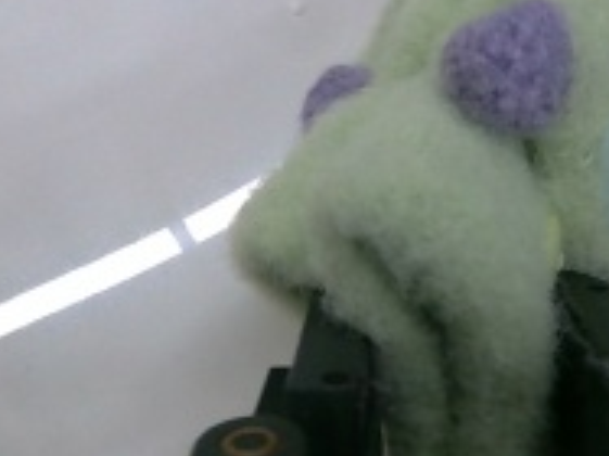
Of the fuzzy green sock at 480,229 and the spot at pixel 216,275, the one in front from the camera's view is the fuzzy green sock at 480,229.
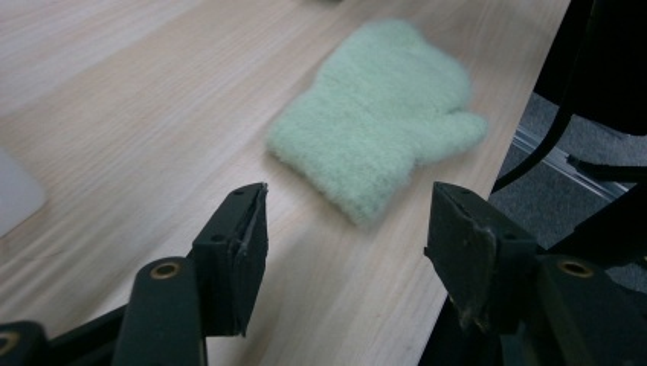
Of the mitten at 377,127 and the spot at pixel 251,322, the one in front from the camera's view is the spot at pixel 251,322.
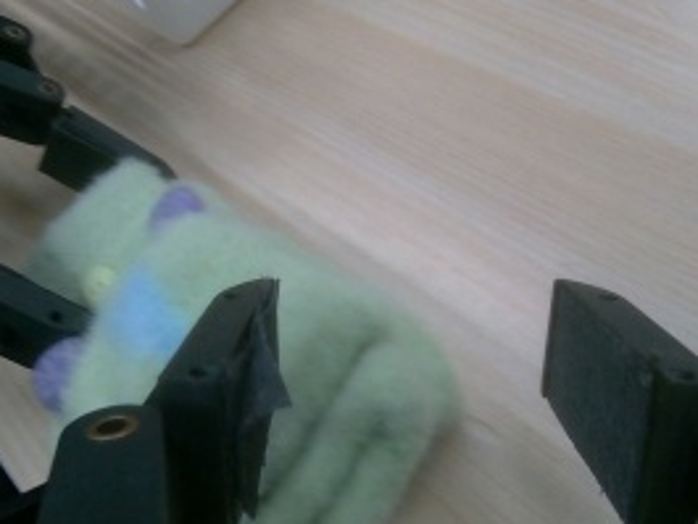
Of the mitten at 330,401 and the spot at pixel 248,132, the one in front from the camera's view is the mitten at 330,401.
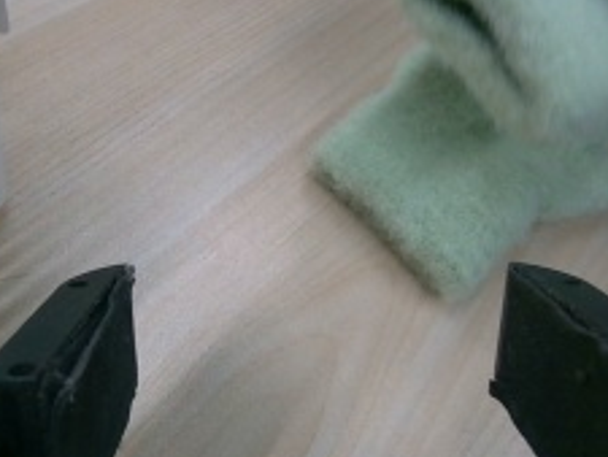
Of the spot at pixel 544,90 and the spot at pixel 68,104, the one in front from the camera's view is the spot at pixel 544,90.
